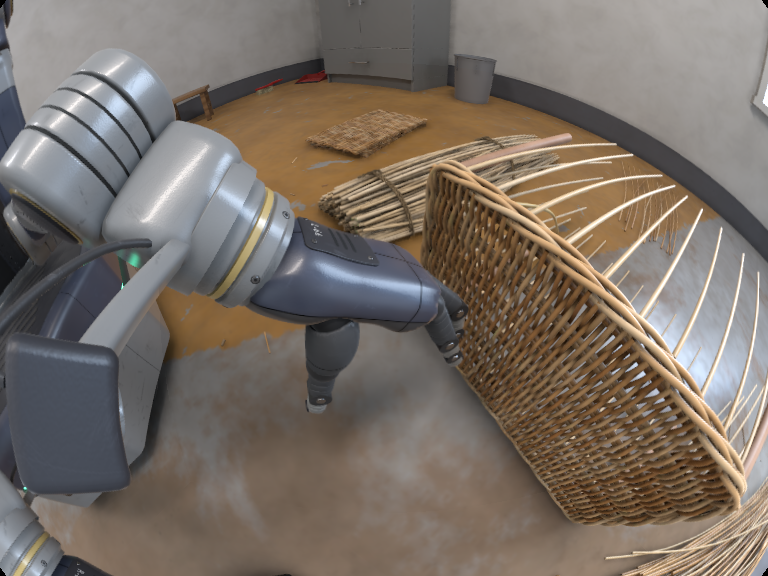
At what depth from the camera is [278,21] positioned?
1.55 m

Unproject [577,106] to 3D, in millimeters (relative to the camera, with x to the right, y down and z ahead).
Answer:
(1112, -1043, 1145)

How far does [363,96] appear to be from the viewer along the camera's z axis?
138.0cm

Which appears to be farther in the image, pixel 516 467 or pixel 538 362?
pixel 516 467

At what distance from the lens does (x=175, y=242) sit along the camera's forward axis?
0.08 meters

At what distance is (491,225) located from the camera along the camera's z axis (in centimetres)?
21.9

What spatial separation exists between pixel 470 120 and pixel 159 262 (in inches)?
52.65

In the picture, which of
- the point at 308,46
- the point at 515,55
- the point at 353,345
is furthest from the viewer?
the point at 308,46

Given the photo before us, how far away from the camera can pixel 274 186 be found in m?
0.74

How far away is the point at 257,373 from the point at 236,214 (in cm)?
37.2

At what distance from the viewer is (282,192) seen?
2.342ft

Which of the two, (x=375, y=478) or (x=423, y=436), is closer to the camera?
(x=375, y=478)

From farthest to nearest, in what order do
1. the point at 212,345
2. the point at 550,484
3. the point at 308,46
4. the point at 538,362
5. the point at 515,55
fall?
the point at 308,46
the point at 515,55
the point at 212,345
the point at 550,484
the point at 538,362

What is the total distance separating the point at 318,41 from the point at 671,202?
116.65 inches

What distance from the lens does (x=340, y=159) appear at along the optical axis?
0.82 metres

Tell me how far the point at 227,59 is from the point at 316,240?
254.4 cm

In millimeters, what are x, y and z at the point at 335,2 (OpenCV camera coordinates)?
(-317, -1869, 1188)

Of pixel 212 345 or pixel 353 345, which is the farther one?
pixel 212 345

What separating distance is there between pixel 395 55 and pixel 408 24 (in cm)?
22.4

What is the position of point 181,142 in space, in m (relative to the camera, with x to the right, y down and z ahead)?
(-0.078, -0.056, 0.081)

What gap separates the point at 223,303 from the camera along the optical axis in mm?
113

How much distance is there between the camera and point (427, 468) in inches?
12.25

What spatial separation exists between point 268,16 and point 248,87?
0.68 metres
